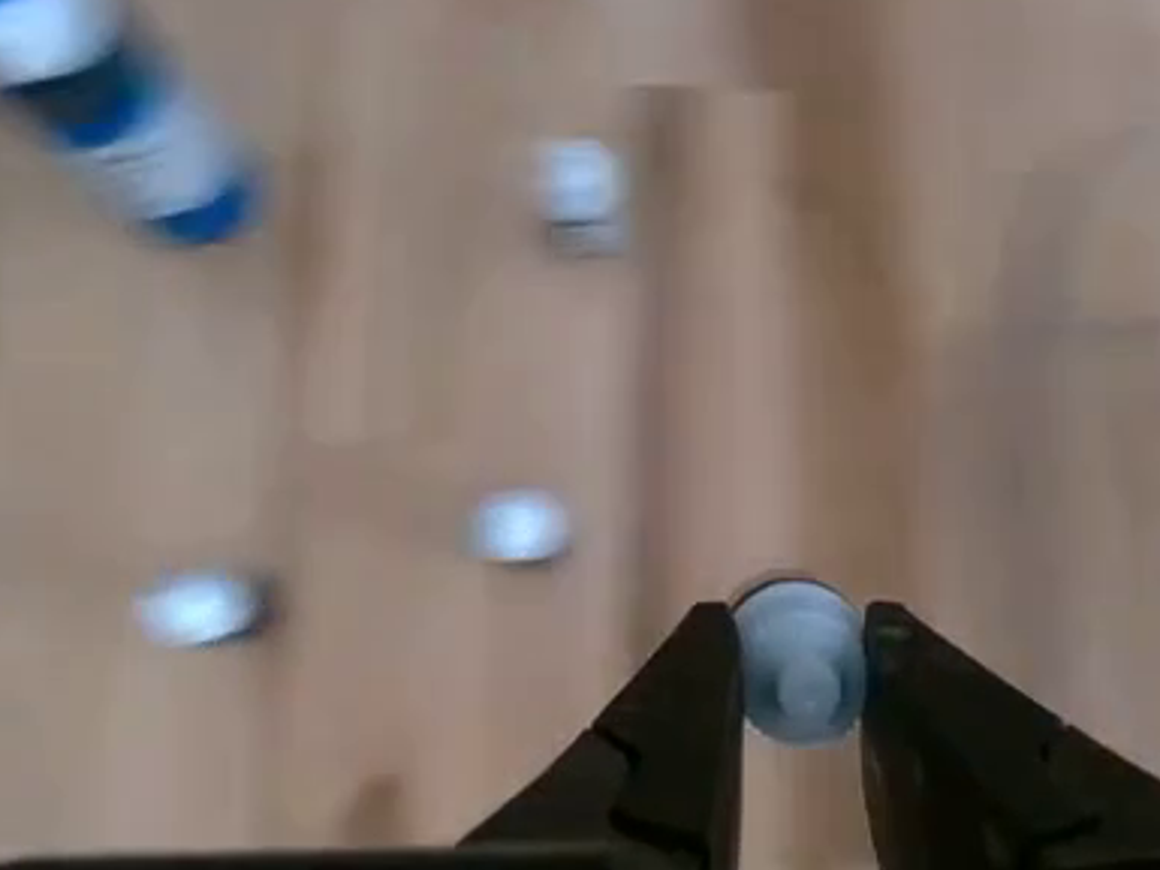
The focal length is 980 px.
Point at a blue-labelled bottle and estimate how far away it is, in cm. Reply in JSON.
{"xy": [22, 16], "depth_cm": 19.1}
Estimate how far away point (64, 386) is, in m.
0.27
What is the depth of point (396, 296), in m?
0.28
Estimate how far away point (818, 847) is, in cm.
26.7
